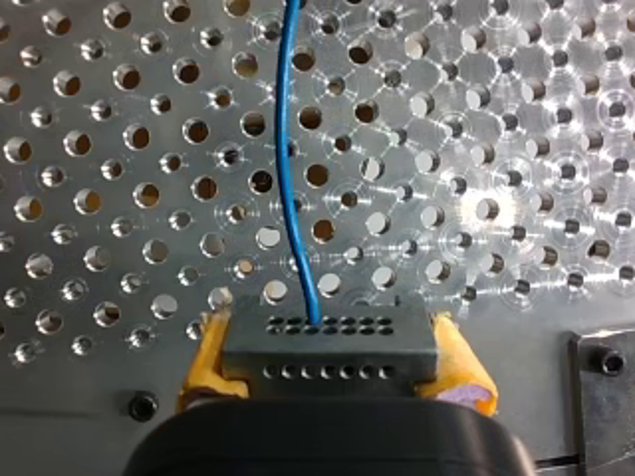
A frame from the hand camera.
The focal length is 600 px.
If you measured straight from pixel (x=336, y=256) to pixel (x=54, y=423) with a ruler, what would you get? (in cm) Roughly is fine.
about 12 cm

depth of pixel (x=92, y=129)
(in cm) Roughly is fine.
about 21 cm

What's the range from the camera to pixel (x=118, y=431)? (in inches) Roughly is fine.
about 8 in

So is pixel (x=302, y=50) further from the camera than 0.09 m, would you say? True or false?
true

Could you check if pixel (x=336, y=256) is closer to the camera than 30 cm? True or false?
true

